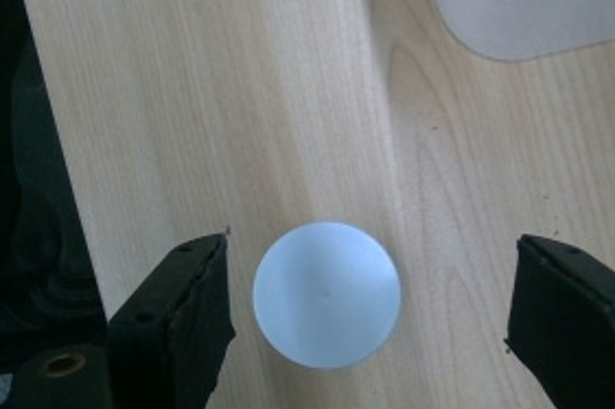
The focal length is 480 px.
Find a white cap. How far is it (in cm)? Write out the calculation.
Location: (325, 285)
Endpoints: (254, 296), (399, 296)
Size in pixels = 399 - 254 = 145 px
True size ≈ 3.9 cm
Distance = focal length × true size / size in pixels = 480 × 3.9 / 145 = 12.9 cm
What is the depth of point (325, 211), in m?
0.18
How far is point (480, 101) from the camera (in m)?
0.18
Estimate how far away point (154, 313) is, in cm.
7.0
